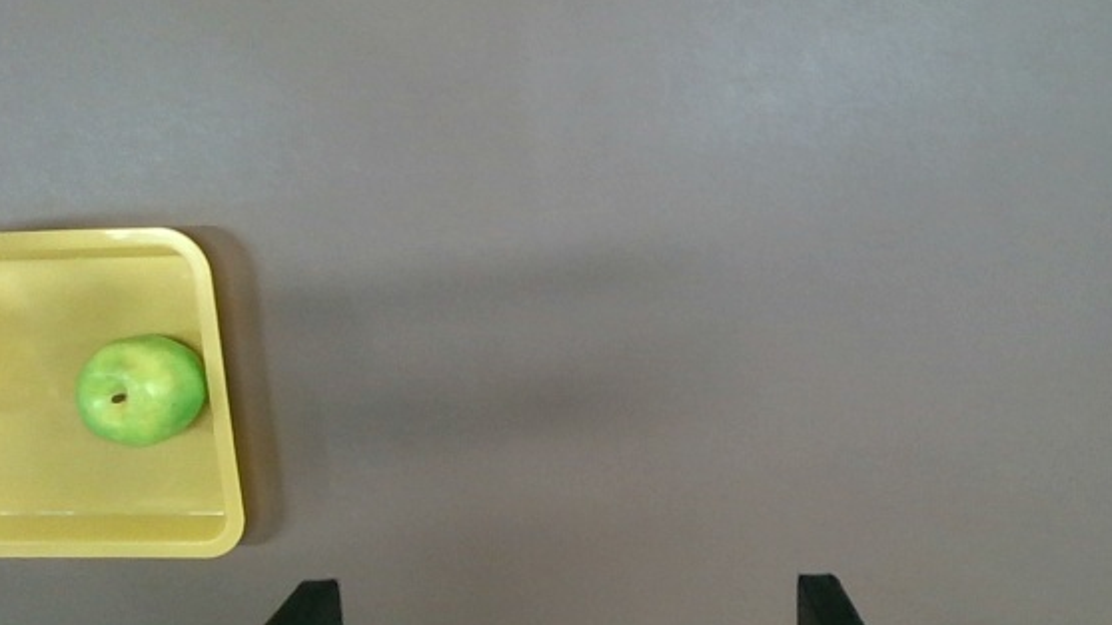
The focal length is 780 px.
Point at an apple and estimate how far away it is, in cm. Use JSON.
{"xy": [142, 388], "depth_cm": 54.3}
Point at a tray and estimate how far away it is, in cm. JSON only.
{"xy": [38, 518], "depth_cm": 64.0}
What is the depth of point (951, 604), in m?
0.600
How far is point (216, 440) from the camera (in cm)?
58.7
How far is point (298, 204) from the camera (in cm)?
57.8
